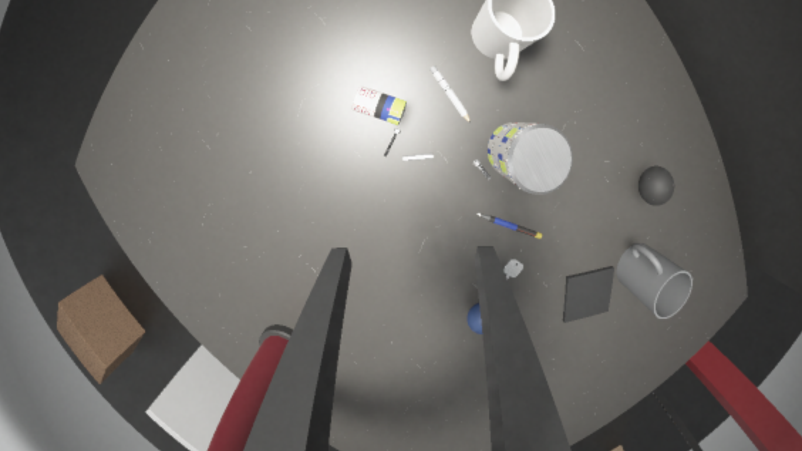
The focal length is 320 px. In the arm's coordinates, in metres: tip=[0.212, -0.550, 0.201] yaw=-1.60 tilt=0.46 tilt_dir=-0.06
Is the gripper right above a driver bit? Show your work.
Driver bit: at (417, 157)
Going straight down, the gripper lands at: (418, 166)
Error right in the image ~ -0.001 m
Error up in the image ~ 0.013 m
Image right, in the arm's axes = (cos(yaw), sin(yaw)) = (cos(-1.60), sin(-1.60)) = (-0.029, -1.000)
Image up, in the arm's axes = (-sin(yaw), cos(yaw)) = (1.000, -0.029)
Move = error right * image right + error up * image up = -0.001 * (-0.029, -1.000) + 0.013 * (1.000, -0.029) = (0.013, 0.001) m
Target = tip + move = (0.212, -0.550) + (0.013, 0.001) = (0.225, -0.549) m
Distance to move = sqrt(0.013**2 + 0.001**2) = 0.013 m
Lined up (within 0.02 m)? 0.013 < 0.02, so yes
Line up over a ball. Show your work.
Ball: at (656, 185)
Going straight down, the gripper lands at: (418, 166)
Error right in the image ~ 0.340 m
Error up in the image ~ -0.019 m
Image right, in the arm's axes = (cos(yaw), sin(yaw)) = (cos(-1.60), sin(-1.60)) = (-0.029, -1.000)
Image up, in the arm's axes = (-sin(yaw), cos(yaw)) = (1.000, -0.029)
Move = error right * image right + error up * image up = 0.340 * (-0.029, -1.000) + (-0.019) * (1.000, -0.029) = (-0.029, -0.339) m
Target = tip + move = (0.212, -0.550) + (-0.029, -0.339) = (0.183, -0.889) m
Distance to move = sqrt((-0.029)**2 + (-0.339)**2) = 0.340 m
Already lined up (within 0.02 m)? 0.340 >= 0.02, so no
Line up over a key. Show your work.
Key: at (512, 268)
Going straight down, the gripper lands at: (418, 166)
Error right in the image ~ 0.135 m
Error up in the image ~ -0.152 m
Image right, in the arm's axes = (cos(yaw), sin(yaw)) = (cos(-1.60), sin(-1.60)) = (-0.029, -1.000)
Image up, in the arm's axes = (-sin(yaw), cos(yaw)) = (1.000, -0.029)
Move = error right * image right + error up * image up = 0.135 * (-0.029, -1.000) + (-0.152) * (1.000, -0.029) = (-0.156, -0.131) m
Target = tip + move = (0.212, -0.550) + (-0.156, -0.131) = (0.056, -0.681) m
Distance to move = sqrt((-0.156)**2 + (-0.131)**2) = 0.204 m
Already lined up (within 0.02 m)? 0.204 >= 0.02, so no
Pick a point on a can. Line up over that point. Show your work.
Can: at (531, 155)
Going straight down, the gripper lands at: (418, 166)
Error right in the image ~ 0.114 m
Error up in the image ~ 0.025 m
Image right, in the arm's axes = (cos(yaw), sin(yaw)) = (cos(-1.60), sin(-1.60)) = (-0.029, -1.000)
Image up, in the arm's axes = (-sin(yaw), cos(yaw)) = (1.000, -0.029)
Move = error right * image right + error up * image up = 0.114 * (-0.029, -1.000) + 0.025 * (1.000, -0.029) = (0.022, -0.115) m
Target = tip + move = (0.212, -0.550) + (0.022, -0.115) = (0.234, -0.665) m
Distance to move = sqrt(0.022**2 + (-0.115)**2) = 0.117 m
Already lined up (within 0.02 m)? 0.117 >= 0.02, so no
